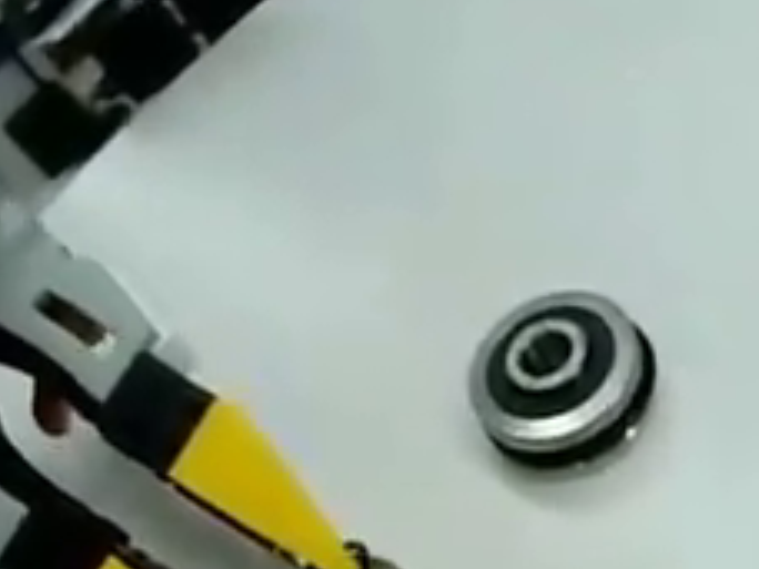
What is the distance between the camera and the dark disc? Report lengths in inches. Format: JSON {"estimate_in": 5.8}
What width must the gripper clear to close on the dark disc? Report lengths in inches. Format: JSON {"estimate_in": 1.6}
